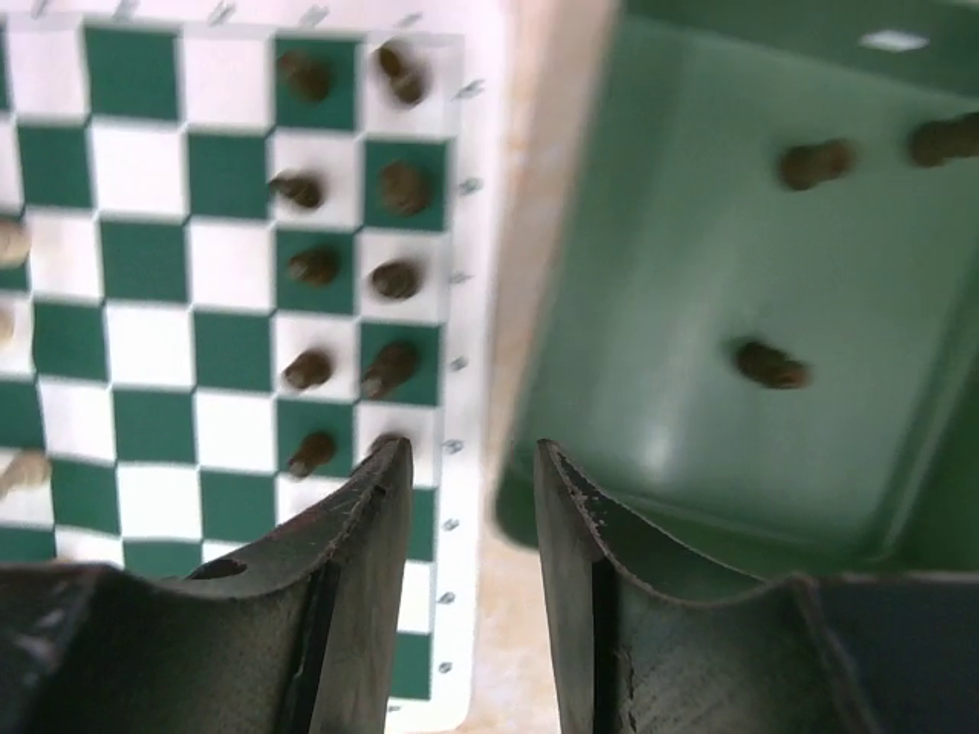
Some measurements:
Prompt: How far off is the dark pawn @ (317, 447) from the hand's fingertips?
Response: About 12.8 cm straight-line.

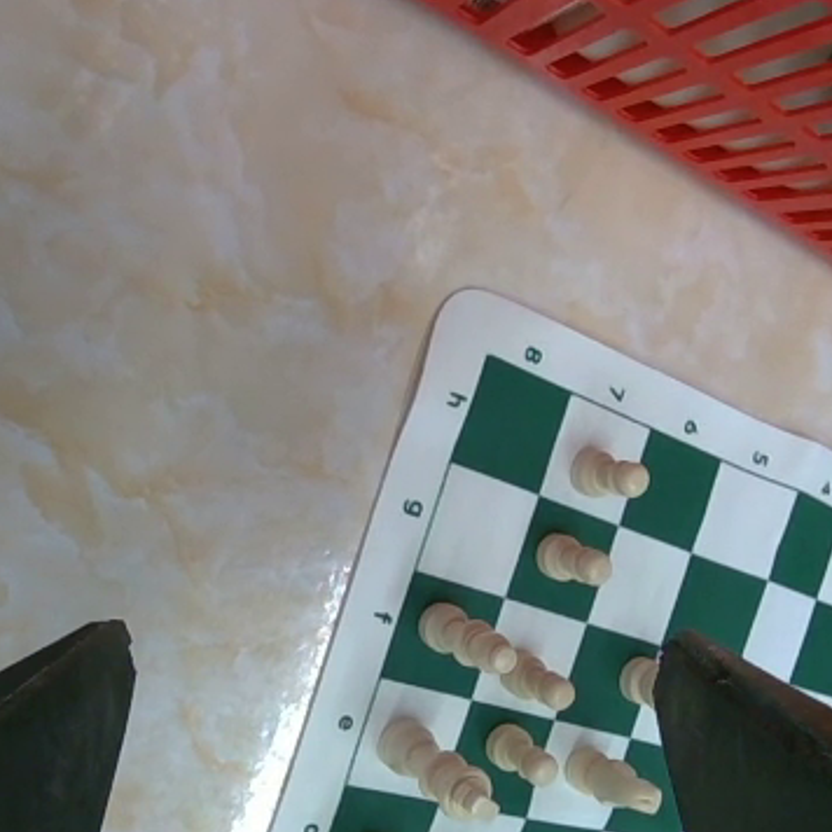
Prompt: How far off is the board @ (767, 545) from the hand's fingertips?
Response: About 26.1 cm straight-line.

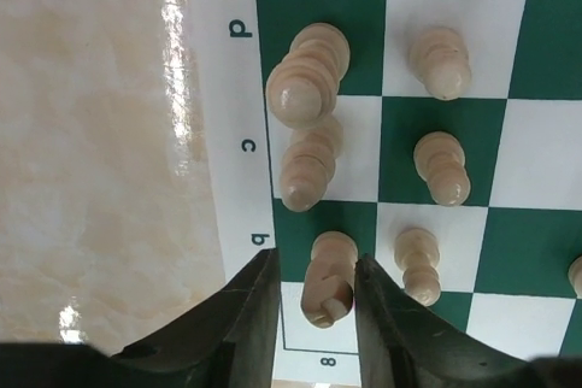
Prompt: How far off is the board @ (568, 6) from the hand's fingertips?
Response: About 10.2 cm straight-line.

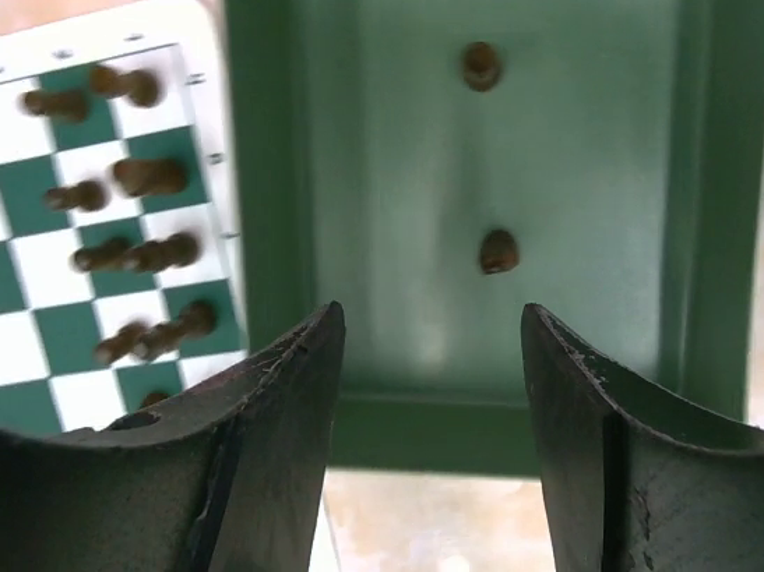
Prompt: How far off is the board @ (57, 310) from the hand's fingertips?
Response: About 23.2 cm straight-line.

